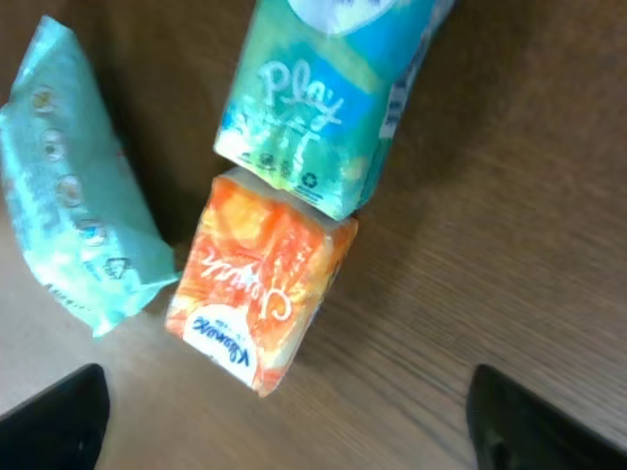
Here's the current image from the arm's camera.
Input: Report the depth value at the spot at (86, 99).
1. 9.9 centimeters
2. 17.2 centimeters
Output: 2
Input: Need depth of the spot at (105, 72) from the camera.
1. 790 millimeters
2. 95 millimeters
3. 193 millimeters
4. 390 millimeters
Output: 3
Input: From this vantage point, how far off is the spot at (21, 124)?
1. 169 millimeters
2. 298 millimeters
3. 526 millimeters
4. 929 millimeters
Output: 1
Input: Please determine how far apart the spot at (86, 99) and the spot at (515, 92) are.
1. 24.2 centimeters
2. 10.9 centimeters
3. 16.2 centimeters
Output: 3
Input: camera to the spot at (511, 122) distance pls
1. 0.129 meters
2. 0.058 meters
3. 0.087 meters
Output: 1
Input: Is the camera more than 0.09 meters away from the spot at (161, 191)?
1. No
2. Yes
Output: 2
